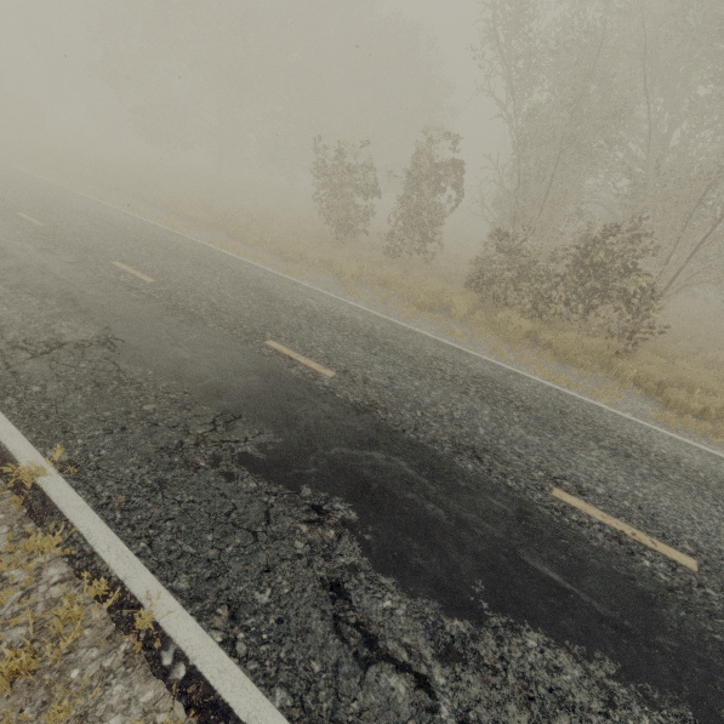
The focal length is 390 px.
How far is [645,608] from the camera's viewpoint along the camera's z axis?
350cm

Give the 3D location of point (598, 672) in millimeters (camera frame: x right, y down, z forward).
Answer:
(1833, 2407, 2948)

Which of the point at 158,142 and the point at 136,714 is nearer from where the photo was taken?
the point at 136,714

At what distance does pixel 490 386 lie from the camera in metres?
7.09

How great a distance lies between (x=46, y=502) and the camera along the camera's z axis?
3529 millimetres

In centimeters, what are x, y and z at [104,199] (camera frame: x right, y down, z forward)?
(-1057, -668, 1621)

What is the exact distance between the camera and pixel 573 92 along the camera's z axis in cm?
1222

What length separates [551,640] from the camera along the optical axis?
10.2 feet

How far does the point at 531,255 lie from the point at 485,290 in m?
2.03

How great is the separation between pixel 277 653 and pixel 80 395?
3.88 meters

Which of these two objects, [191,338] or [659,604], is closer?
[659,604]

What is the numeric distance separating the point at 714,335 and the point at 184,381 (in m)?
17.6

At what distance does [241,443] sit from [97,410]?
1769mm

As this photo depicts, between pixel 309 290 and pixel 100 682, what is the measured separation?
28.7 feet

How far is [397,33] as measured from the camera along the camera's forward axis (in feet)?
92.2

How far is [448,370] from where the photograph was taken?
7.34 m

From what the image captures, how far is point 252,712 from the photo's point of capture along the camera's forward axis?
245 centimetres

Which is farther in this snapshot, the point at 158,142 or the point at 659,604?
the point at 158,142

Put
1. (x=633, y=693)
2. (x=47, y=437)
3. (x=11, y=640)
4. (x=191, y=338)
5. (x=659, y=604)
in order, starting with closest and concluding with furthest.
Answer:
(x=11, y=640) → (x=633, y=693) → (x=659, y=604) → (x=47, y=437) → (x=191, y=338)

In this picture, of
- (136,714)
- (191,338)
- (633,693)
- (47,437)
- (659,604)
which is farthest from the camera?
(191,338)

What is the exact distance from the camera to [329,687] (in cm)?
262

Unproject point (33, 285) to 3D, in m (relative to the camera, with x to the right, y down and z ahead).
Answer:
(-6.04, -1.40, 7.25)

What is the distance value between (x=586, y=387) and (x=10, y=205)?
655 inches
